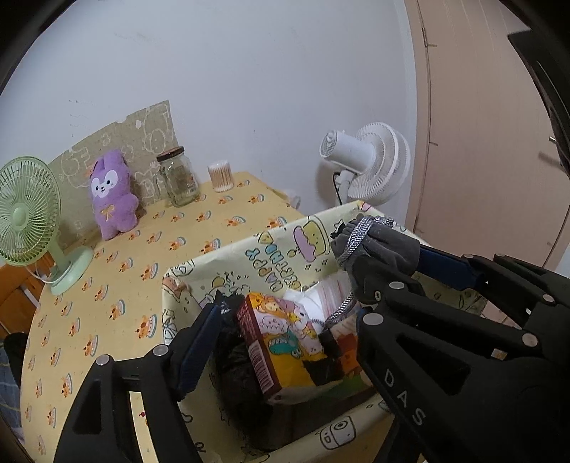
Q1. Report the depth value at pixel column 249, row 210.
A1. 42.0 cm

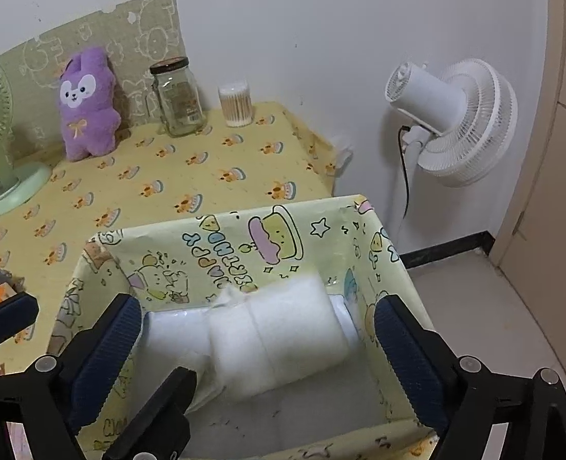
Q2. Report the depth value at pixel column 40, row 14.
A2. 39.1 cm

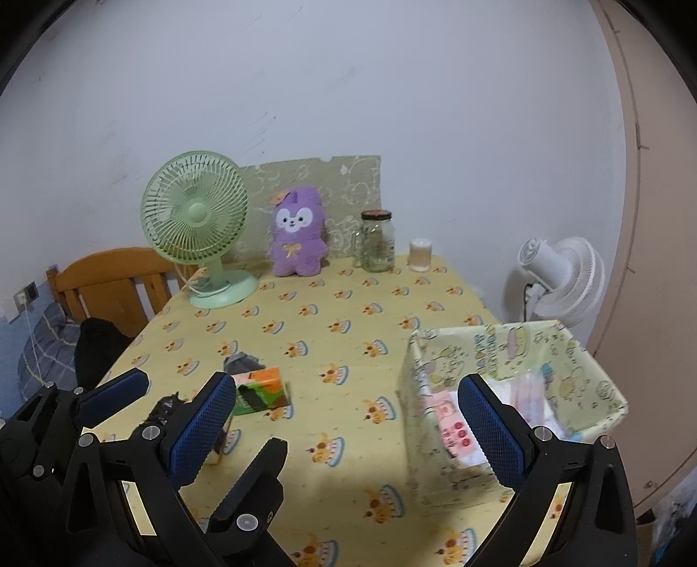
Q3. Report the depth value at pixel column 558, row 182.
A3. 61.9 cm

